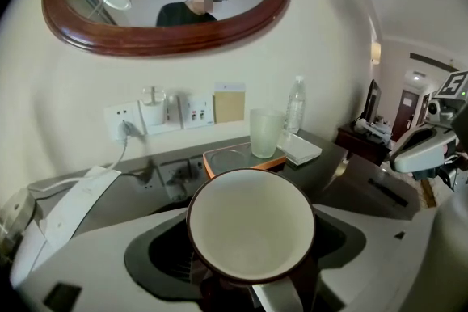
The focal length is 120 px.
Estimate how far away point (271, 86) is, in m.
0.414
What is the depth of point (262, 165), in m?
0.255
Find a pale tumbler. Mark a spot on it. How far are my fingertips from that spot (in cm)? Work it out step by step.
Where the fingertips would meet: pixel (257, 202), depth: about 11.0 cm
Pale tumbler: pixel (266, 122), depth: about 23.0 cm
Forward = object depth - fingertip depth = 23.0 - 11.0 = 12.0 cm
Right of the fingertips: about 2.5 cm
Down from the fingertips: about -9.9 cm
Total distance = sqrt(forward^2 + right^2 + down^2) = sqrt(12.0^2 + 2.5^2 + (-9.9)^2) = 15.8 cm
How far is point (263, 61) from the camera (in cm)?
35.7
